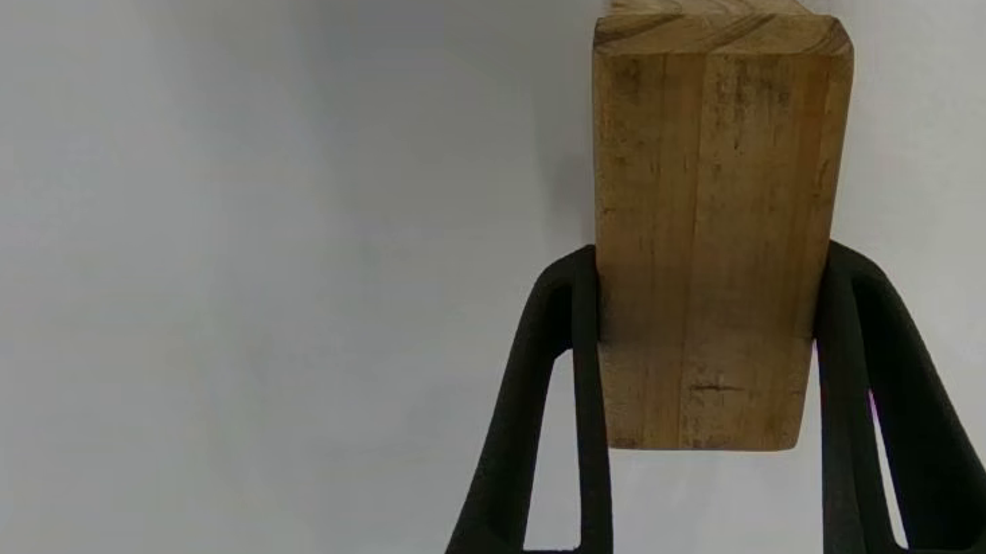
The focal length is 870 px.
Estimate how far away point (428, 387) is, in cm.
20.8
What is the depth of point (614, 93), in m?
0.12
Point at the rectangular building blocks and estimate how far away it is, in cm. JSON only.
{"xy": [714, 215], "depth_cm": 12.8}
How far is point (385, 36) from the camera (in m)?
0.17
